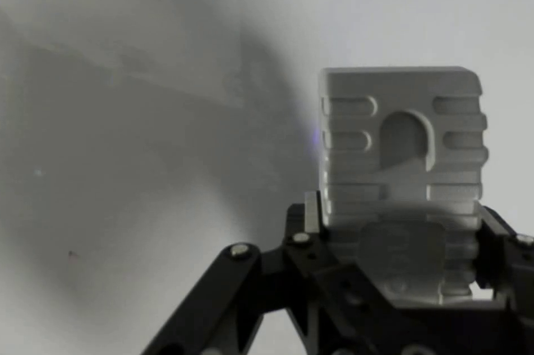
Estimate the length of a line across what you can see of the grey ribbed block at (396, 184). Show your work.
Real size: about 5.3 cm
Edge pixels: (320, 184), (480, 185)
Apparent size = sqrt((480 - 320)^2 + (185 - 184)^2) = 160 px
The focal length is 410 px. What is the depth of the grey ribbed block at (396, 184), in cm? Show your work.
Distance from the camera = focal length * real size / apparent size = 410 * 5.3 / 160 = 13.6 cm
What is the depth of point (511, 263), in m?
0.113
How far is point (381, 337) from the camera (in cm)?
8.1
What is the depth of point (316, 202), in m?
0.151
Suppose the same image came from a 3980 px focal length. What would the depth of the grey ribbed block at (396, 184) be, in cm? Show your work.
Distance from the camera = focal length * real size / apparent size = 3980 * 5.3 / 160 = 131.8 cm
